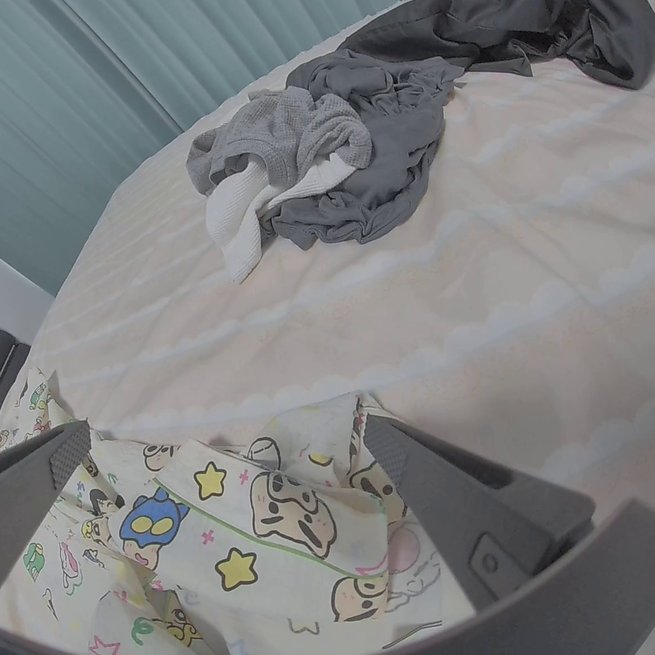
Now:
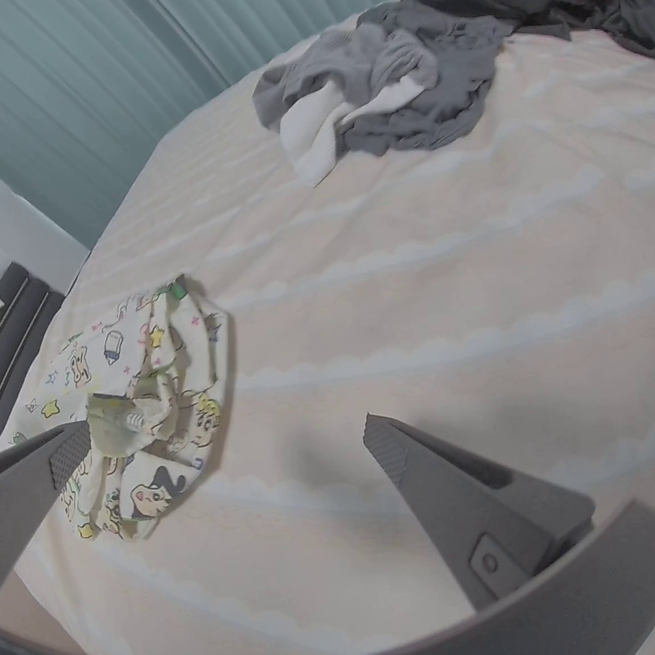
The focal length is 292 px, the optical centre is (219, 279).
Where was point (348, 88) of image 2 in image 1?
[271, 171]
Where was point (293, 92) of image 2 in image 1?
[218, 169]
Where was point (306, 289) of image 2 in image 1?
[220, 420]
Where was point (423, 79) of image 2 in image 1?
[354, 158]
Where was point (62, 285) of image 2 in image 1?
[27, 337]
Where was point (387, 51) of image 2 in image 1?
[313, 123]
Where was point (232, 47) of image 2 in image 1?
[184, 92]
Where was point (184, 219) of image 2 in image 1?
[123, 301]
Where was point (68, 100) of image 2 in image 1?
[25, 149]
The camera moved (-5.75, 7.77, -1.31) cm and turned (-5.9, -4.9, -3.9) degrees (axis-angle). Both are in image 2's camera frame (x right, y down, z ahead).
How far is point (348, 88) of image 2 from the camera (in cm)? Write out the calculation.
Match in image 1: (271, 171)
Lens distortion: too large to triangulate
Depth ≈ 25.7 cm
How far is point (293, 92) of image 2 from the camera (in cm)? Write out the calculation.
Match in image 1: (218, 169)
Lens distortion: too large to triangulate
Depth ≈ 32.8 cm
